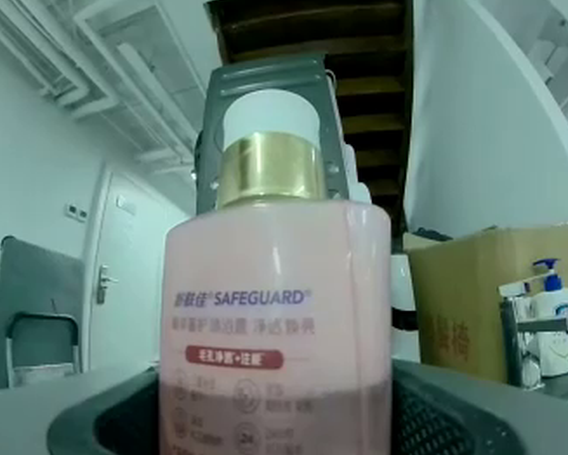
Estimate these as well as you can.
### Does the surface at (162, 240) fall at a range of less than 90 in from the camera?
No

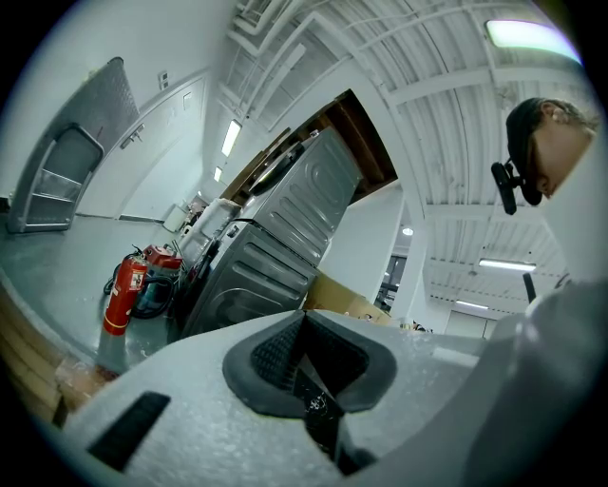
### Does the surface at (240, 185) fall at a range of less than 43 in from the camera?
No

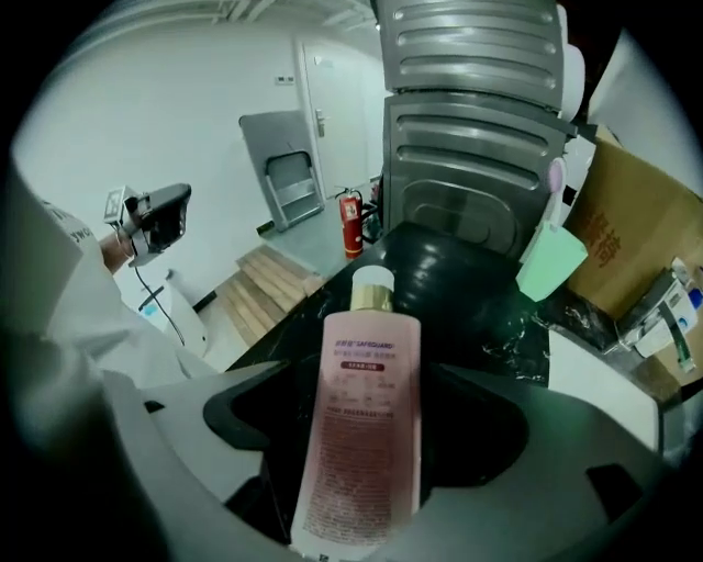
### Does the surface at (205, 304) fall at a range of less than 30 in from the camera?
No

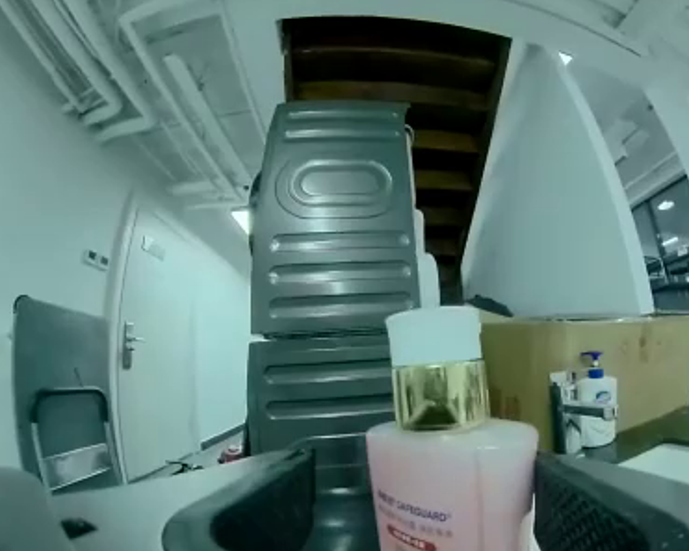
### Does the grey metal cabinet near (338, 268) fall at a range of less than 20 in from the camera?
No

